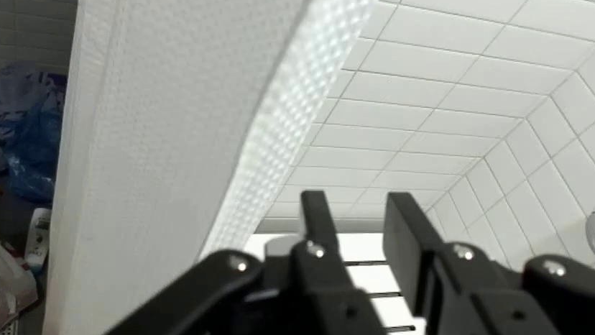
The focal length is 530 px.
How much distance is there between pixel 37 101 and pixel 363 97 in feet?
4.17

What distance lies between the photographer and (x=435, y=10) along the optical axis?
33.33 inches

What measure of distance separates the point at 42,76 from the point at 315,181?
1207mm

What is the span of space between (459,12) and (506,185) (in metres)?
0.48

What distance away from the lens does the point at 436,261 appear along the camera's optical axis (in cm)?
13.1

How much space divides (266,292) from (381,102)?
0.93 meters

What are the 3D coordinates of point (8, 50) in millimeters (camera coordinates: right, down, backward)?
(-1046, -423, -1849)

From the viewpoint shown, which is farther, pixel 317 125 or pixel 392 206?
pixel 317 125

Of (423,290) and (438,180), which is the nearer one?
(423,290)

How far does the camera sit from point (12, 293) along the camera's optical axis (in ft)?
4.46

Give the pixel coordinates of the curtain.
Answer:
(179, 69)

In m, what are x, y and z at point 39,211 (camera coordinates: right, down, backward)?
(-0.798, 0.136, -1.582)

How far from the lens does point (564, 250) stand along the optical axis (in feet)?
3.46

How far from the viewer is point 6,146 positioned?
1.63 metres

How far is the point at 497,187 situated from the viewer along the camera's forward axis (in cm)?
120.8

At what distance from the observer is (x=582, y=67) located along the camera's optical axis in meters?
1.03

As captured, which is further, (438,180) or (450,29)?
(438,180)

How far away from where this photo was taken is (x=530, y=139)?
1.13m
